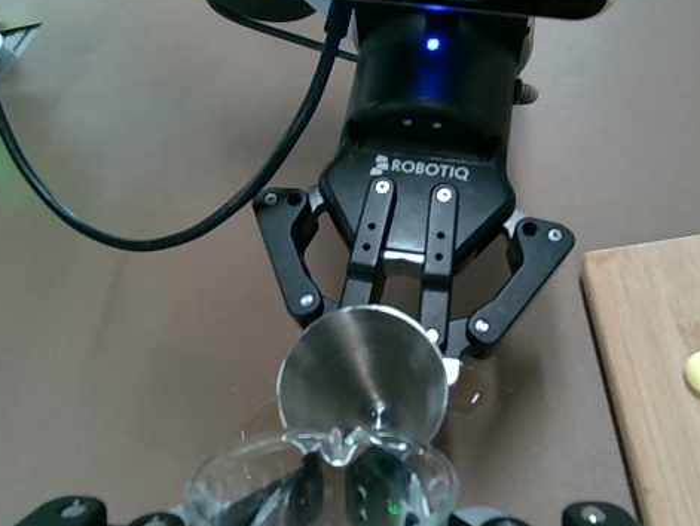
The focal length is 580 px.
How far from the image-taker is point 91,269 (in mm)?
454

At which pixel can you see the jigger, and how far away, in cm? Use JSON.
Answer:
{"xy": [360, 376], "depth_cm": 19.5}

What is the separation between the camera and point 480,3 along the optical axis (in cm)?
19.4

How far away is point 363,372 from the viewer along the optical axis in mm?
194

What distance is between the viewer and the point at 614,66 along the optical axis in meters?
0.41

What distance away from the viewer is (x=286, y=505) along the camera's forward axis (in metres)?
0.13

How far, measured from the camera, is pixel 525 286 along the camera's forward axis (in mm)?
205

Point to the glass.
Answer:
(315, 525)

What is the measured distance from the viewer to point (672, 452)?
239 millimetres

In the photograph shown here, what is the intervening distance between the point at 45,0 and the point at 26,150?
35.1 cm

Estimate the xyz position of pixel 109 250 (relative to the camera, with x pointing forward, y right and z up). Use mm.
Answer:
(461, -188, 10)

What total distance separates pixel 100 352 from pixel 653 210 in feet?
1.21

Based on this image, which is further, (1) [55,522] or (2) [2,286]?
(2) [2,286]

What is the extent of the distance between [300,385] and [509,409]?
0.470ft

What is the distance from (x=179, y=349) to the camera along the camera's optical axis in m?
0.38

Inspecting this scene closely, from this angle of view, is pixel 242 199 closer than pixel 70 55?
Yes

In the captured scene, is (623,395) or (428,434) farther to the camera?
(623,395)

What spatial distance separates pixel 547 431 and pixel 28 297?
1.286 ft

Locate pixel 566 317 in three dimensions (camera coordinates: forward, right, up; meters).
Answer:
(0.310, 0.120, -0.030)
